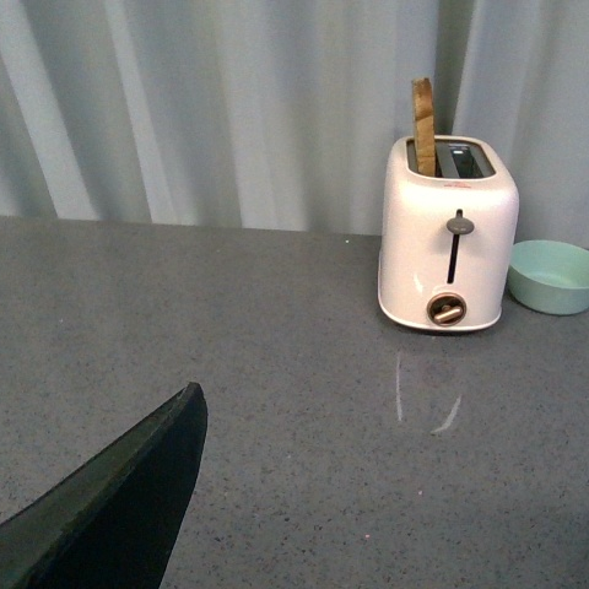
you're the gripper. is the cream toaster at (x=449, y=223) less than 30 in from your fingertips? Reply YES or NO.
YES
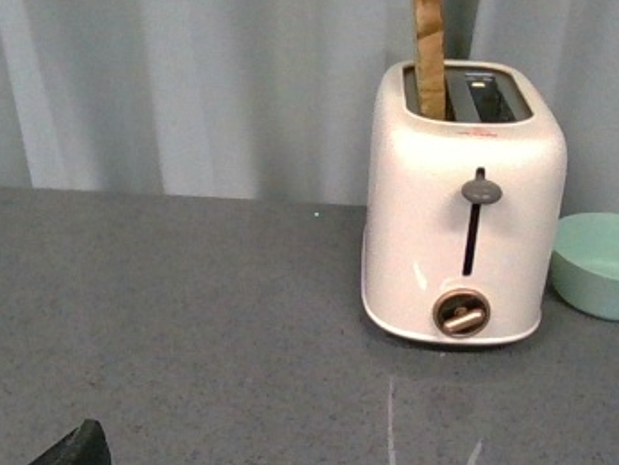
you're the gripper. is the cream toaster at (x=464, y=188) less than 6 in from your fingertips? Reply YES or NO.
NO
